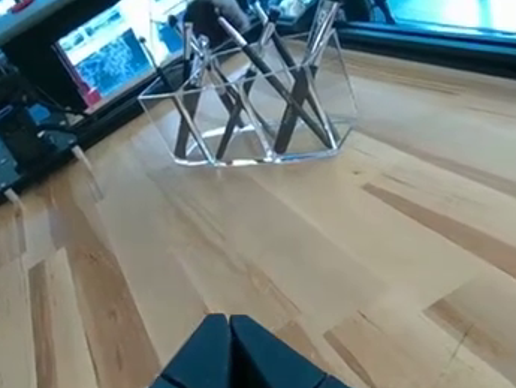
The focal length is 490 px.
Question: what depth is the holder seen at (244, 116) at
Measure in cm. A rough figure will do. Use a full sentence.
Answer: The depth of the holder seen at (244, 116) is 42 centimetres.

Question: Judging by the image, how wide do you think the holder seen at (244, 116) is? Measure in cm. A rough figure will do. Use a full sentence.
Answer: Edge to edge, the holder seen at (244, 116) spans 10 centimetres.

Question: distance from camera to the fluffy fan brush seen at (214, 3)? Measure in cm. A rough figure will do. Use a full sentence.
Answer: Seen from the camera, the fluffy fan brush seen at (214, 3) lies at a depth of 42 centimetres.

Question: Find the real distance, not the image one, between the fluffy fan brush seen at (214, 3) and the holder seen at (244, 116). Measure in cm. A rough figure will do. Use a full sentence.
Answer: Taking depth into account, the fluffy fan brush seen at (214, 3) and the holder seen at (244, 116) are 10 centimetres apart.

